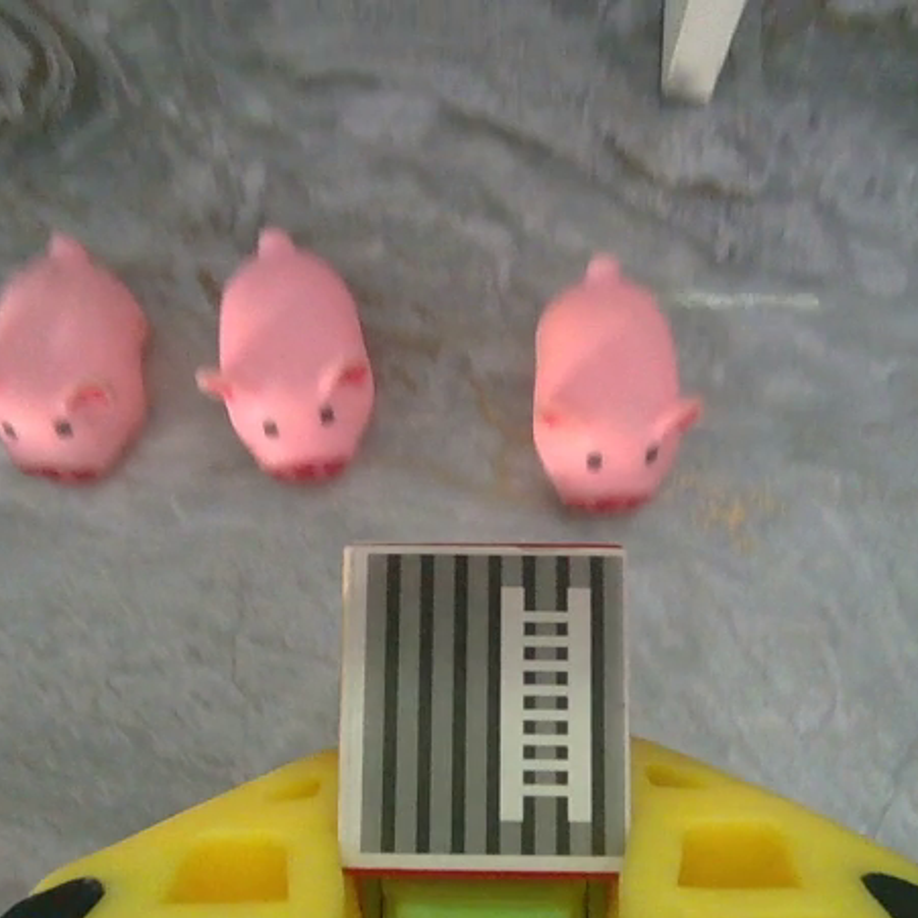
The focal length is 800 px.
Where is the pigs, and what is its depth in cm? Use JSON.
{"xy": [292, 363], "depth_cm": 15.6}
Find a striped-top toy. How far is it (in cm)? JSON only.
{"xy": [483, 705], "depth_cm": 6.8}
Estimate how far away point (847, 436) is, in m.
0.177
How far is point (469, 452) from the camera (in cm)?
17.8
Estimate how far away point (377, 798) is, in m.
0.068
